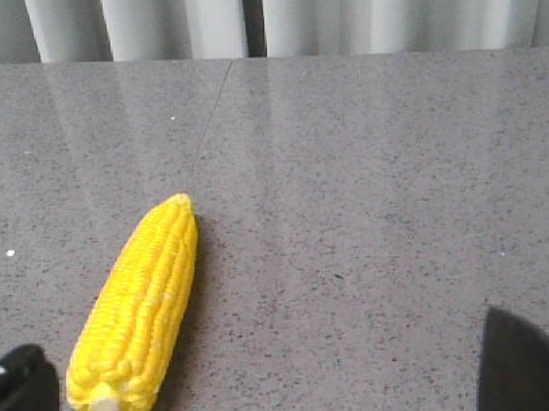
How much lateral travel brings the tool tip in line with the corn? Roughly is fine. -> 7 cm to the left
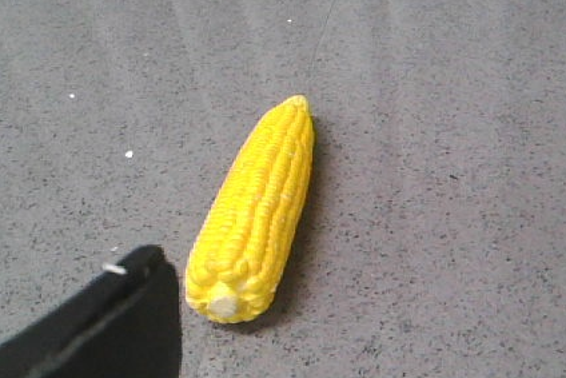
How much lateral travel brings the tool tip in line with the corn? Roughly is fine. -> 7 cm to the left
